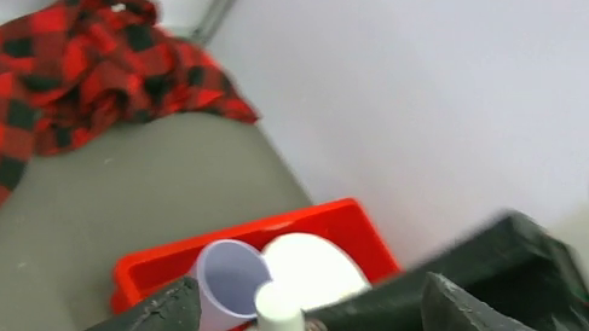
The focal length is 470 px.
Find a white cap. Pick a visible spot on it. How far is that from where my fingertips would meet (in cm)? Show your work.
Where the fingertips would meet: pixel (309, 286), depth ≈ 14.9 cm
White cap: pixel (279, 314), depth ≈ 15.4 cm
Forward = object depth - fingertip depth = 15.4 - 14.9 = 0.5 cm
Right of the fingertips ≈ -0.9 cm
Down from the fingertips ≈ 1.0 cm
Distance = √(forward² + right² + down²) = √(0.5² + (-0.9)² + 1.0²) = 1.4 cm
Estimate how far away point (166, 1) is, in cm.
81.4
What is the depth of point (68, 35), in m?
0.579
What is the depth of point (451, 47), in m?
0.671
